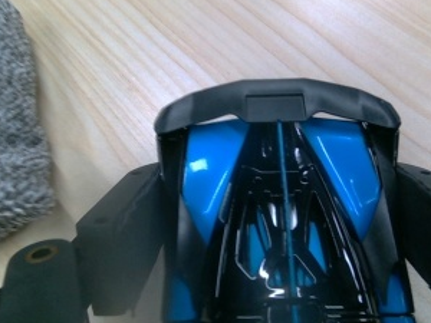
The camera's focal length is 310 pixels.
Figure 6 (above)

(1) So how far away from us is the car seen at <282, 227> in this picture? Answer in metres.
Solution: ~0.070 m.
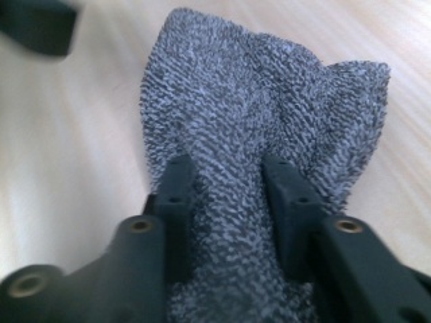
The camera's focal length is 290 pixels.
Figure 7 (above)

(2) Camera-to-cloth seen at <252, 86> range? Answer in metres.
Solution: ~0.127 m.
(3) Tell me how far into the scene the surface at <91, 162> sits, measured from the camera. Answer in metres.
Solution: ~0.141 m.
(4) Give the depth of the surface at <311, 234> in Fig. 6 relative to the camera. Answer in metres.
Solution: ~0.069 m.
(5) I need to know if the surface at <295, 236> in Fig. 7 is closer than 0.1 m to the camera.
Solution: Yep.
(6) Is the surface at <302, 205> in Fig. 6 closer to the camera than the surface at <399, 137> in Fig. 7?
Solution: Yep.
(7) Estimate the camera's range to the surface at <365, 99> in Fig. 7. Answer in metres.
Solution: ~0.110 m.
